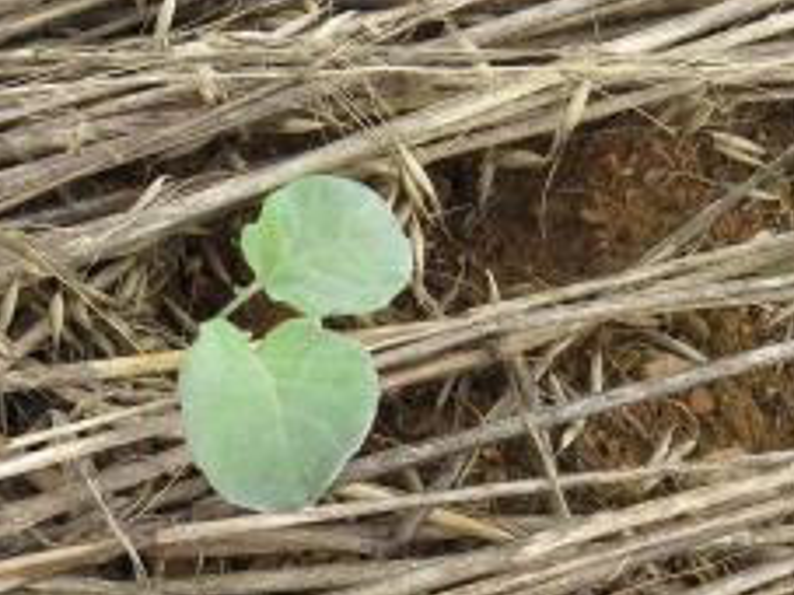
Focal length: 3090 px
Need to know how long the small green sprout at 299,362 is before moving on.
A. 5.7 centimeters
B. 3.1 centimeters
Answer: A
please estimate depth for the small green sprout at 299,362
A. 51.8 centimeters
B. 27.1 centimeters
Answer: A
